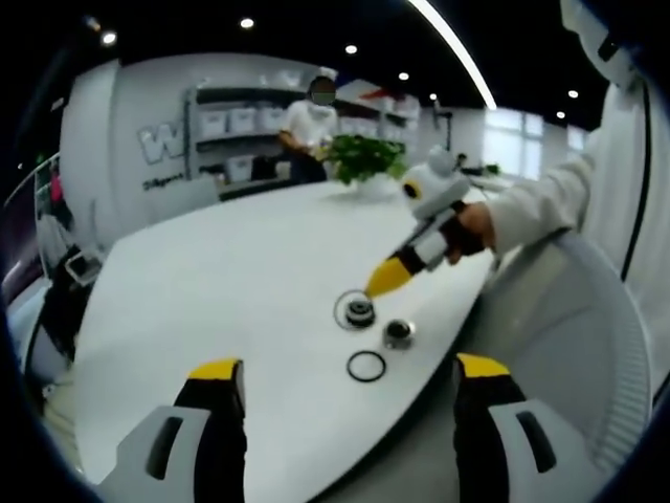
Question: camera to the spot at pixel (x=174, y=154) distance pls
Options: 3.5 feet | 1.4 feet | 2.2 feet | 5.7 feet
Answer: 5.7 feet

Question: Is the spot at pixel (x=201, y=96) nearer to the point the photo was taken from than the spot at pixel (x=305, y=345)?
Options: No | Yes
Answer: No

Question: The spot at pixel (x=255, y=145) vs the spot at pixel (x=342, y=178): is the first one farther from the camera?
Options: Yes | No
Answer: Yes

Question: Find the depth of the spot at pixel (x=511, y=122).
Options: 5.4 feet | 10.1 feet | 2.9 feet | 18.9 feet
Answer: 10.1 feet

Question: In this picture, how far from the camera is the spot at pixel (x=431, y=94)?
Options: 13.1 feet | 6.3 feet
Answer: 13.1 feet

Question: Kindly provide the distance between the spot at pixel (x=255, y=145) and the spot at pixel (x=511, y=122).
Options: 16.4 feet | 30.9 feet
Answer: 16.4 feet

